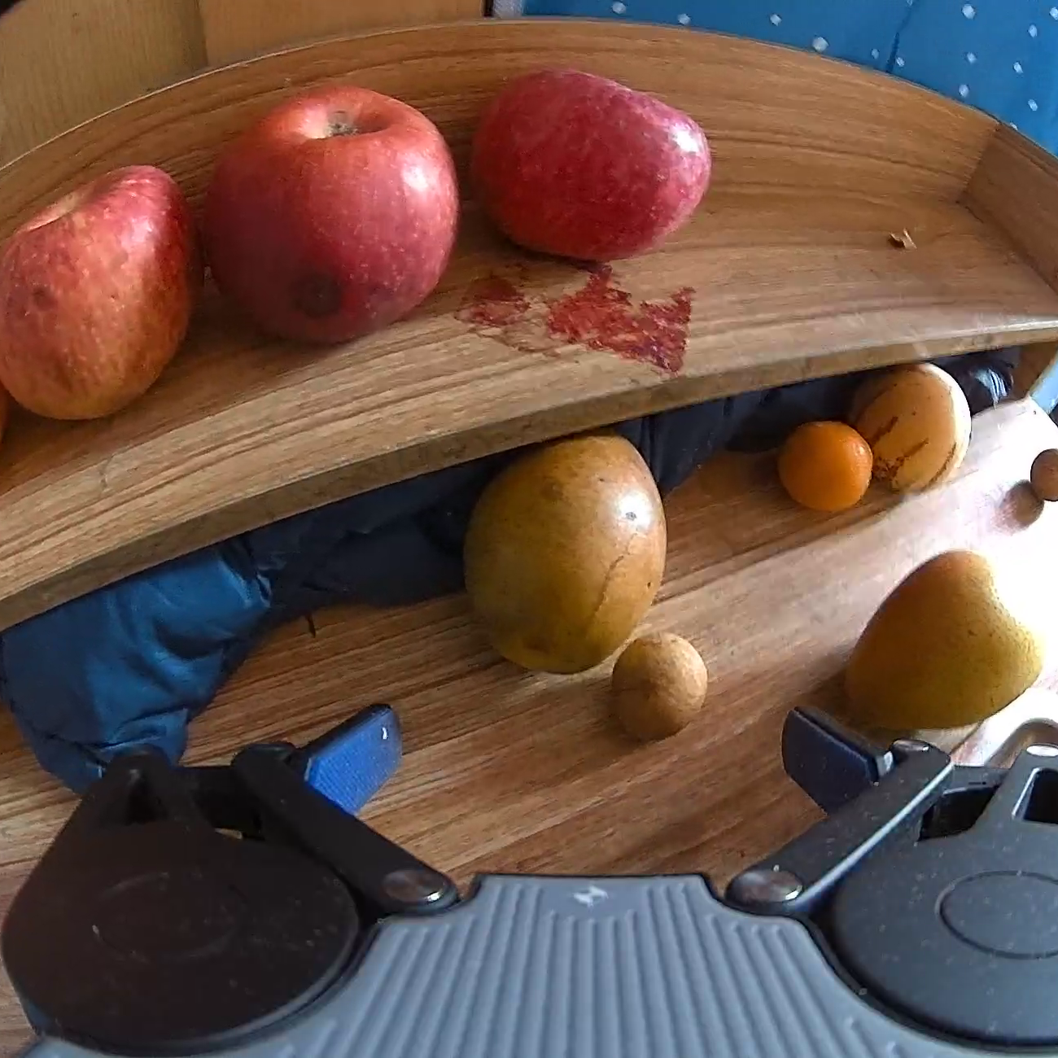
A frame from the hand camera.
**If a cursor that belongs on the brownish-yellow round fruit at column 566, row 538 sat on the purple-striped melon at column 914, row 417 instead, which way would it be off, right or left?**
right

**Would the purple-striped melon at column 914, row 417 get closer to the centre if the camera's view shifted left?**
no

